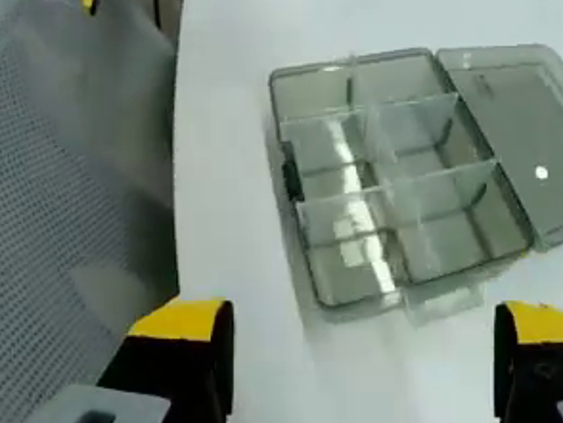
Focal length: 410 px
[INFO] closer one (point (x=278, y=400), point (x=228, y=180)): Point (x=278, y=400).
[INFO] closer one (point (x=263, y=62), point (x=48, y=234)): Point (x=48, y=234).
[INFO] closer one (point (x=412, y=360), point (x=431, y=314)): Point (x=431, y=314).
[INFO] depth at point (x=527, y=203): 0.209 meters.
